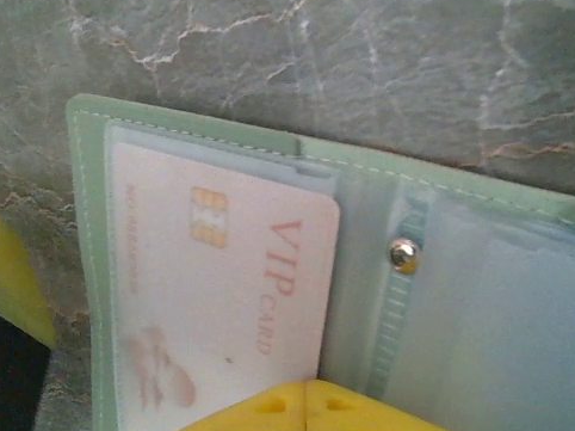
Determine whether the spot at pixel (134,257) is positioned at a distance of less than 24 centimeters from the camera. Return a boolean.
true
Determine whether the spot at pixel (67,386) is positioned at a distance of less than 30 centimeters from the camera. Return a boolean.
true
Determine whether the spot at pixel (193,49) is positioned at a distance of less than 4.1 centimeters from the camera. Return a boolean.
false
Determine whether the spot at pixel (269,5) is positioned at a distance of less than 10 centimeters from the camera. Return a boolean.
true
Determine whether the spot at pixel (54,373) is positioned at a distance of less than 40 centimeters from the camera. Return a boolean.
true
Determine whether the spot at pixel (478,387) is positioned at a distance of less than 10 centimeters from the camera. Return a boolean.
true
